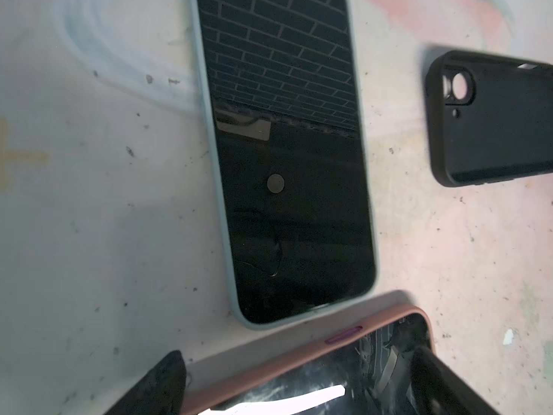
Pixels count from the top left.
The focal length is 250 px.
Query: If a hook dragged the empty black phone case located at (500,119) horizontally until it lined up with the picture's centre, would it move left or right?
Result: left
Query: Could the gripper sweep through the whole right half of the photo and hit the empty black phone case located at (500,119)?
Result: yes
